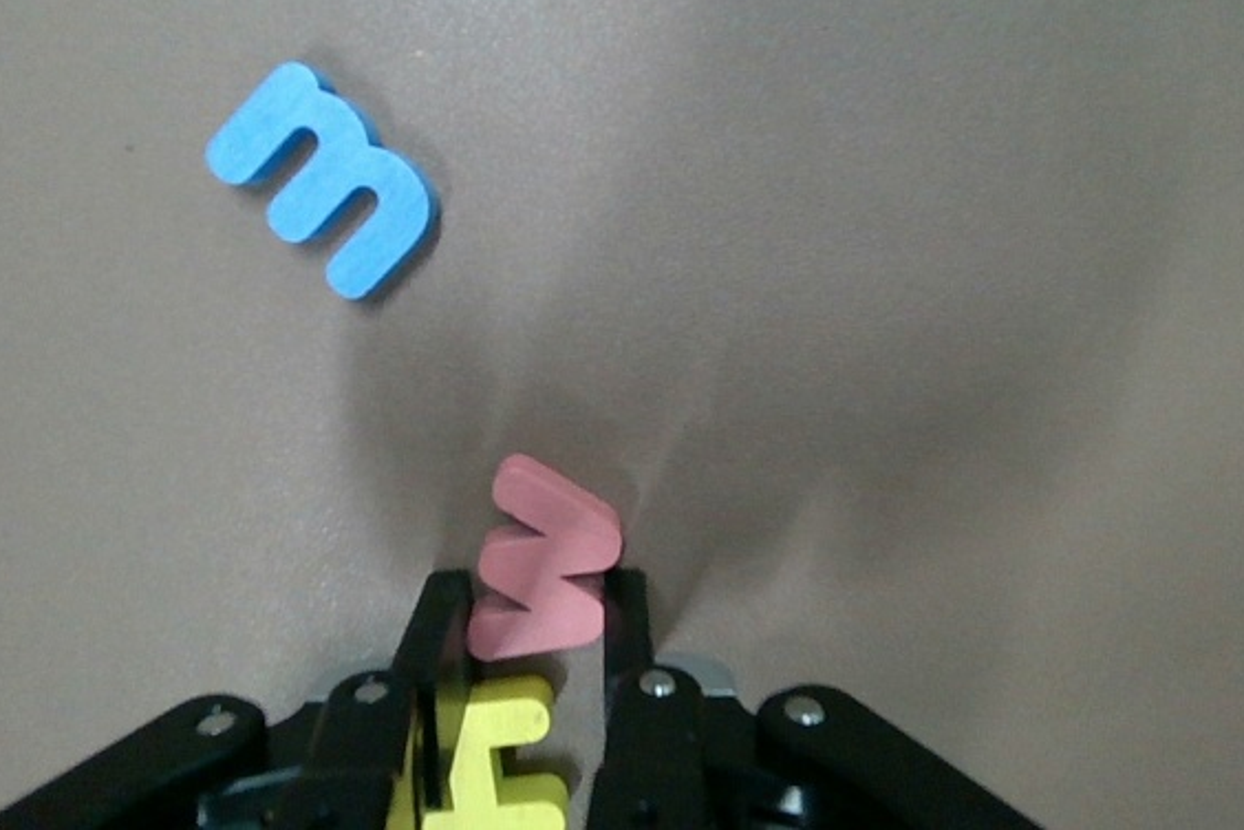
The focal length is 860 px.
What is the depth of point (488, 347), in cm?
15.2
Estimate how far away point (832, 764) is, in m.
0.10
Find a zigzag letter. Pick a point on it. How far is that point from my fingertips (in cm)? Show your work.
Where the fingertips would meet: at (535, 614), depth ~ 16.4 cm
Zigzag letter: at (545, 568), depth ~ 14.8 cm
Forward = object depth - fingertip depth = 14.8 - 16.4 = -1.6 cm
Right of the fingertips ~ 0.3 cm
Down from the fingertips ~ -1.4 cm
Straight-line distance = sqrt(forward**2 + right**2 + down**2) = sqrt((-1.6)**2 + 0.3**2 + (-1.4)**2) = 2.1 cm
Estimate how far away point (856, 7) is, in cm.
14.3
